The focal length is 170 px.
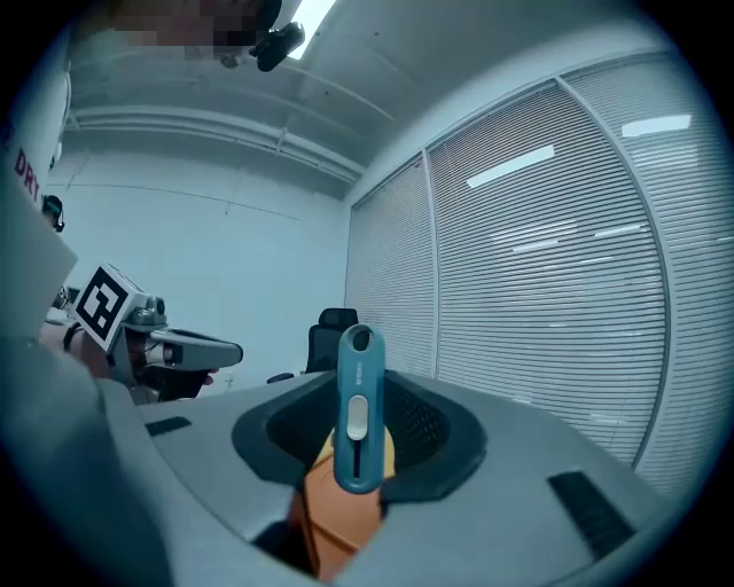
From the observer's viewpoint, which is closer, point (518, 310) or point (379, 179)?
point (518, 310)

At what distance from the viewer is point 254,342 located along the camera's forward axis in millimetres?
1548

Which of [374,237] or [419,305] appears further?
[374,237]

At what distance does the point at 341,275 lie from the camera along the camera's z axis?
6.946 ft

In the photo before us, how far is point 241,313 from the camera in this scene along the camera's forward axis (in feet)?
4.943

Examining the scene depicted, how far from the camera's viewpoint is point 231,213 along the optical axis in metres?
1.481

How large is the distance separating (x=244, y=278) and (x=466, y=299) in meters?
1.904

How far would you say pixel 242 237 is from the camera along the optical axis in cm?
155.1

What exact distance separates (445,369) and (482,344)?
253mm

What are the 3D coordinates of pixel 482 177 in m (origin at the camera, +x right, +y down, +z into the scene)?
(0.651, -0.640, 0.762)

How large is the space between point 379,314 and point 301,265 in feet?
3.581

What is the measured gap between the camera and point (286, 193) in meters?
1.826

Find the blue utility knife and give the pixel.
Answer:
(357, 400)

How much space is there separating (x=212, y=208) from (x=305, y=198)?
1.084m

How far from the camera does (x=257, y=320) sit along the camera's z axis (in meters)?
1.588

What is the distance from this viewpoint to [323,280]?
6.648ft

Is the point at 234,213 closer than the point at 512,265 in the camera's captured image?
No

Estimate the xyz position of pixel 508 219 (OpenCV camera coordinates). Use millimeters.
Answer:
(683, -342, 659)
